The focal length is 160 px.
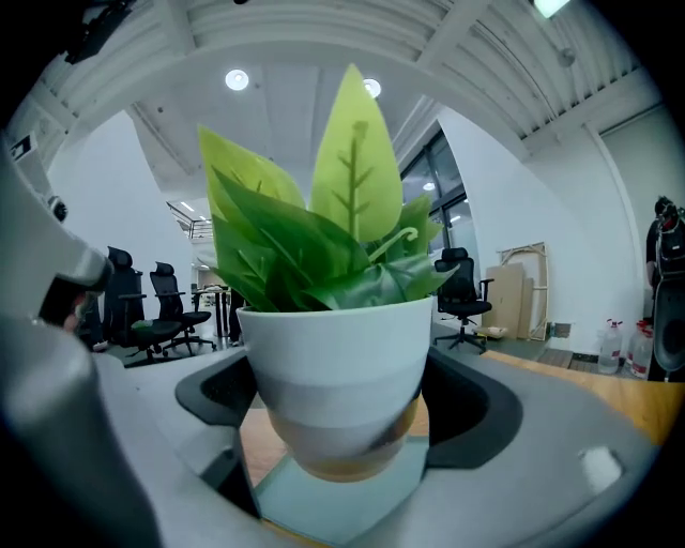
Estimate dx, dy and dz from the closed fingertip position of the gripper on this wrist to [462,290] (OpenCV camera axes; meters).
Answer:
(1.523, 0.194, 1.640)

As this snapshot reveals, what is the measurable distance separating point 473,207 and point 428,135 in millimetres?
2457

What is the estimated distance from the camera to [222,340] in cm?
197.9

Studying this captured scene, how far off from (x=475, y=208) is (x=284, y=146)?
5.818m

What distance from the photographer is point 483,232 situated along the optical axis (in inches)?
85.05

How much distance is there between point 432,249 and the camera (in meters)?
3.818

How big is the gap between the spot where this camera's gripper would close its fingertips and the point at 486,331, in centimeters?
256.7

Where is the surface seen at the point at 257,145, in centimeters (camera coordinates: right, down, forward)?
(-284.3, -423.0, 422.9)

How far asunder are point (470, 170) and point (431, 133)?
1.832 metres

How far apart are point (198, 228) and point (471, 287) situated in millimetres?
8779

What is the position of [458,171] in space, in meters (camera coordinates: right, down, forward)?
(2.539, -2.167, 2.741)

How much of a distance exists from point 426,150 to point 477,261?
10.651 ft

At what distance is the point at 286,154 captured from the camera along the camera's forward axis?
16.156ft

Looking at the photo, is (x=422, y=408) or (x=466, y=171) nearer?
(x=422, y=408)

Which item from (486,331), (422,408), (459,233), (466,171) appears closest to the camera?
(422,408)

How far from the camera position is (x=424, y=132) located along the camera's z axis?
2.999 meters

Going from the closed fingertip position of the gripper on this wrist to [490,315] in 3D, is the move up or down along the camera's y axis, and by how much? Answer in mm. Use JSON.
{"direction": "down", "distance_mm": 580}

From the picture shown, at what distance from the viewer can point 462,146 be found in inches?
86.10

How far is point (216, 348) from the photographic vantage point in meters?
1.710

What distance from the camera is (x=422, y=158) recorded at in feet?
12.486

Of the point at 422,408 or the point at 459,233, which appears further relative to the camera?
the point at 459,233

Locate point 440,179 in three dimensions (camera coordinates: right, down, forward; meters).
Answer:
(2.436, -2.278, 3.328)

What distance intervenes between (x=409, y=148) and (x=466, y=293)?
4.179 m

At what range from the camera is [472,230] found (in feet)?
8.694

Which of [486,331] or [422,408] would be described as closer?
[422,408]

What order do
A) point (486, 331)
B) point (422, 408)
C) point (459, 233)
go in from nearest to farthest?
point (422, 408) → point (486, 331) → point (459, 233)
